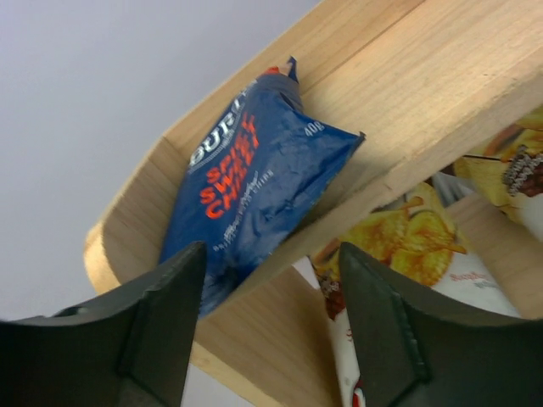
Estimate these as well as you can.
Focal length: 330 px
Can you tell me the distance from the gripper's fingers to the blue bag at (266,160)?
4.0 cm
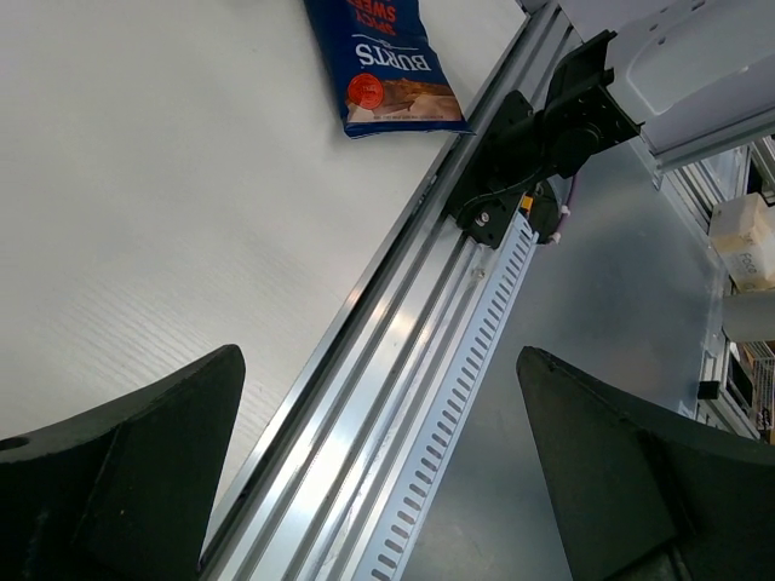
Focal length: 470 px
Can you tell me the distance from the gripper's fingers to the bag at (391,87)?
30.9 cm
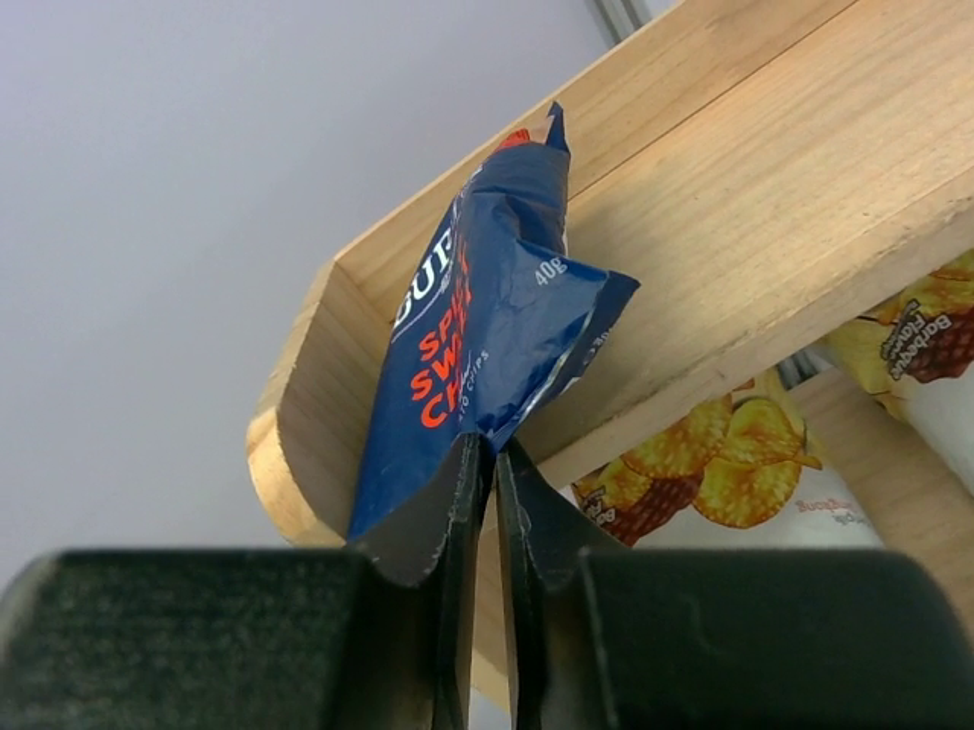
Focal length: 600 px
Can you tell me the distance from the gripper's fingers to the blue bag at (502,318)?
3.3 cm
